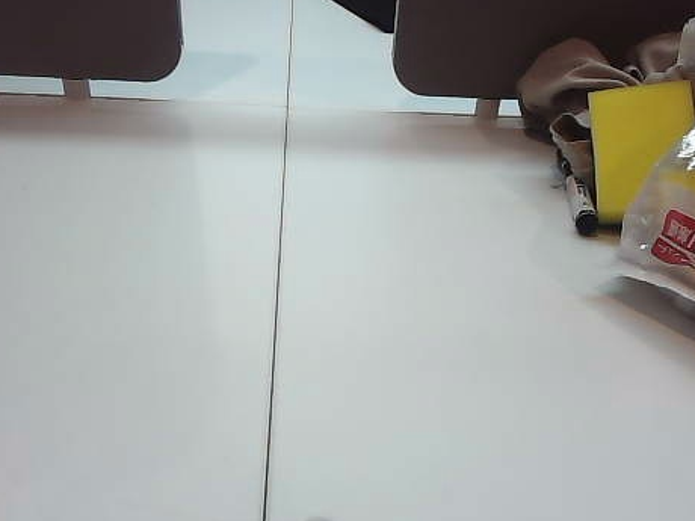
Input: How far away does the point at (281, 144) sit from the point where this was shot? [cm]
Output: 60.4 cm
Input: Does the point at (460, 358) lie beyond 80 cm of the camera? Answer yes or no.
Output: No
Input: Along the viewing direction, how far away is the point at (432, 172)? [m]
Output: 0.574 m
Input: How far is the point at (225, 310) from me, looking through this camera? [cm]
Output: 38.3 cm
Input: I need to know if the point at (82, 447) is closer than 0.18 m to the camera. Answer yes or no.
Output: No
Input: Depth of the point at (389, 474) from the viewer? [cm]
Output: 28.8 cm
